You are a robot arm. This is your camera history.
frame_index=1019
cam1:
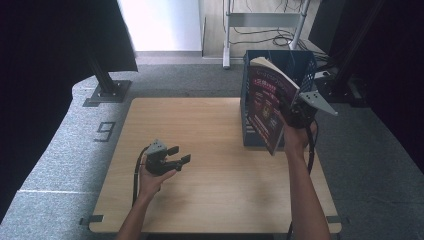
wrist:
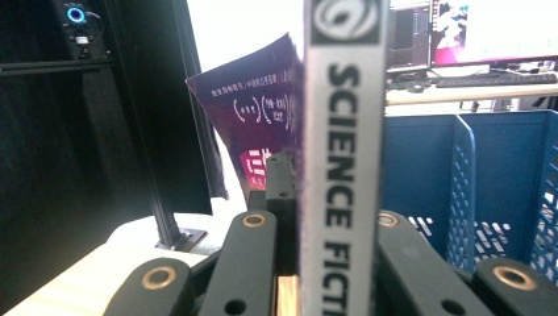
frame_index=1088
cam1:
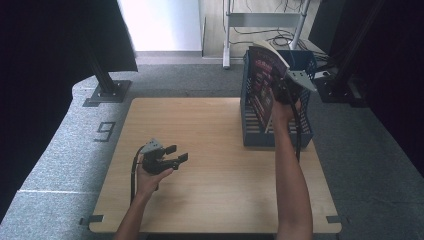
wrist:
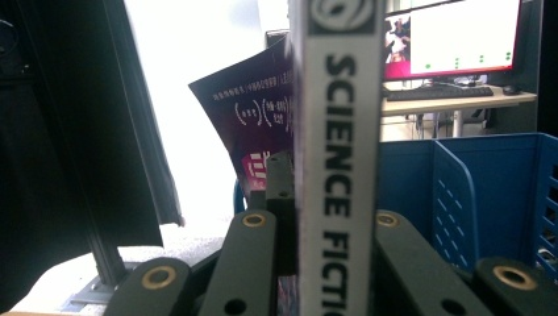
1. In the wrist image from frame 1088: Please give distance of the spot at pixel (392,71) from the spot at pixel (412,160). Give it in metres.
roughly 1.49 m
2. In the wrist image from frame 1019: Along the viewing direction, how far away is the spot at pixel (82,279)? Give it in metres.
0.55 m.
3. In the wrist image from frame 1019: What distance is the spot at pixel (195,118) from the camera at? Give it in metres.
1.53 m.
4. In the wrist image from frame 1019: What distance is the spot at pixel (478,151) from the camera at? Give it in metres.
The depth is 0.32 m.
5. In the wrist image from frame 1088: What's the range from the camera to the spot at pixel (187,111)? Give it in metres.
Close to 1.76 m.
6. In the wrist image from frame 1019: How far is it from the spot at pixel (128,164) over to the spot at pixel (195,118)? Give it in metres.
It's about 0.45 m.
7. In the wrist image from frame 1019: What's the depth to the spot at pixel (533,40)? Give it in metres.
I'd estimate 1.29 m.
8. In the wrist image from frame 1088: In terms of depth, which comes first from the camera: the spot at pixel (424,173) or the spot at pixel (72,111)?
The spot at pixel (424,173) is closest.
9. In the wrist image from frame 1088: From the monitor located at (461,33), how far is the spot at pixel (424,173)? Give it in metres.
Approximately 1.46 m.
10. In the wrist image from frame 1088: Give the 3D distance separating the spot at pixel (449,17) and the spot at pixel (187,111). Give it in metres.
~1.49 m
